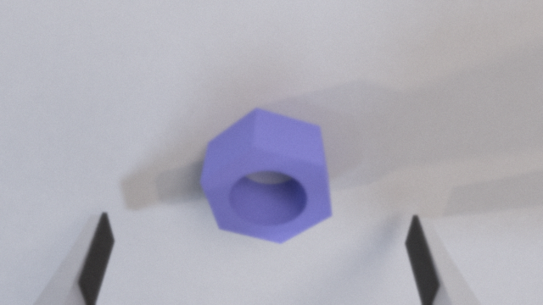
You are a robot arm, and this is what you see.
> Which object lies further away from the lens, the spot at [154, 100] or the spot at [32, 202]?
The spot at [32, 202].
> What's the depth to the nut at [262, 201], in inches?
Roughly 4.6 inches.
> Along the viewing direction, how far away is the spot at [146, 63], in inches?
Roughly 4.0 inches.
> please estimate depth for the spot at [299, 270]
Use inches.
Roughly 5.6 inches.
